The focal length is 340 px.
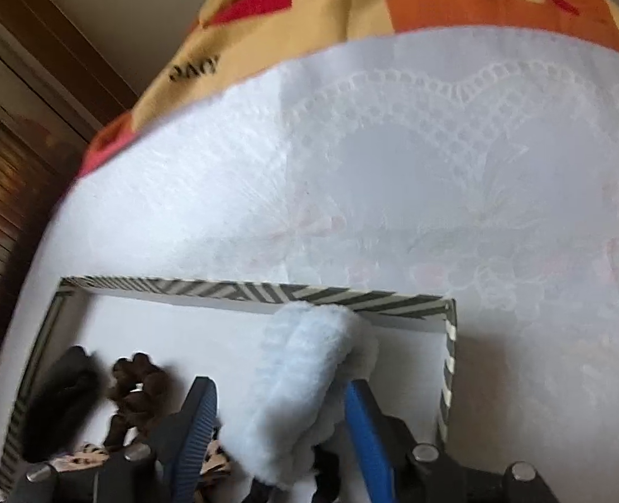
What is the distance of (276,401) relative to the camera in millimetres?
124

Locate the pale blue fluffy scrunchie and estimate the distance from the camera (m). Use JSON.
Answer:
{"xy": [298, 392], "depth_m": 0.122}

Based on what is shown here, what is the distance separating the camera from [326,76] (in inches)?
8.10

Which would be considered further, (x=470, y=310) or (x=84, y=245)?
(x=84, y=245)

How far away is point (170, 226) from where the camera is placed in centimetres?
24.2

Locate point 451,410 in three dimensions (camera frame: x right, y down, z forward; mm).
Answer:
(67, 70, 134)

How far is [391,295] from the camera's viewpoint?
0.138 metres

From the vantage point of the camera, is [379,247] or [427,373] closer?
[427,373]

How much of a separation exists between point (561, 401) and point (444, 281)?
8.7cm

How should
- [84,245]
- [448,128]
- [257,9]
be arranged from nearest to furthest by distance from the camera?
[448,128], [257,9], [84,245]

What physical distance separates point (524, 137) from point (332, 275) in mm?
139

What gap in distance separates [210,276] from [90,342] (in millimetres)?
142

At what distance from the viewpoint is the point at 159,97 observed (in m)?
0.287

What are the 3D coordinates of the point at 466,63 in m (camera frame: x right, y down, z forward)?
(0.097, -0.118, 0.172)

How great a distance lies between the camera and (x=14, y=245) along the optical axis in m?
0.428

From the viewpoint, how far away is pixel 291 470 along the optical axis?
116 millimetres

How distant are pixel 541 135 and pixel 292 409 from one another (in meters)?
0.192

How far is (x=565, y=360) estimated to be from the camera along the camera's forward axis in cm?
12.4
